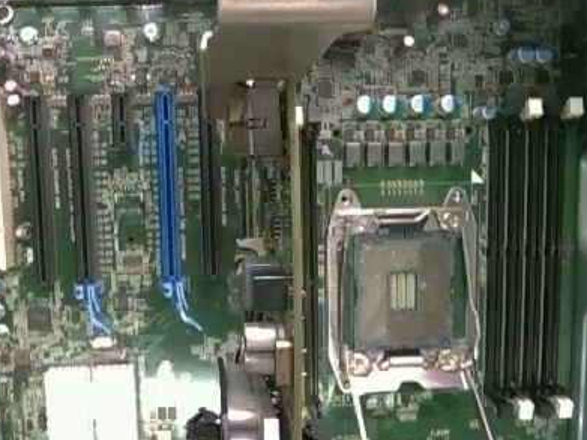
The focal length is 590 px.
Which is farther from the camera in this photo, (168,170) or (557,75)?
(557,75)

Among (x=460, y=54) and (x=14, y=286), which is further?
(x=460, y=54)

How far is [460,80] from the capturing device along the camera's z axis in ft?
1.005

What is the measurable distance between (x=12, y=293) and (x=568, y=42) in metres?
0.300

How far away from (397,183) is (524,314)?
9.6 centimetres

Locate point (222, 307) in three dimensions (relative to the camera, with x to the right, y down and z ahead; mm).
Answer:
(-35, 43, 291)

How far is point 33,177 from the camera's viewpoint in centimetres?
27.0

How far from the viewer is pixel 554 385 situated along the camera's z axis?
1.032ft

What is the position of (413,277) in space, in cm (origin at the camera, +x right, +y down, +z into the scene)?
(6.0, 2.9, 30.6)

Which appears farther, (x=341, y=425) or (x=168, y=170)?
(x=341, y=425)

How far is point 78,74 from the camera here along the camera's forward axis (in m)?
0.276

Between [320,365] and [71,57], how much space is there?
0.194 meters

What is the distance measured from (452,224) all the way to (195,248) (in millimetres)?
127

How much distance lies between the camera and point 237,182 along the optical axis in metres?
0.289

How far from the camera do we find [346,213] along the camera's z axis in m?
0.296

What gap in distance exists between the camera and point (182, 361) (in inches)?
11.38

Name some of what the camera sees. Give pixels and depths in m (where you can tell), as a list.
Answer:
- gpu (267, 284)
- motherboard (104, 325): 0.281 m
- CPU socket (404, 281): 0.305 m

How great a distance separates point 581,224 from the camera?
1.040 feet
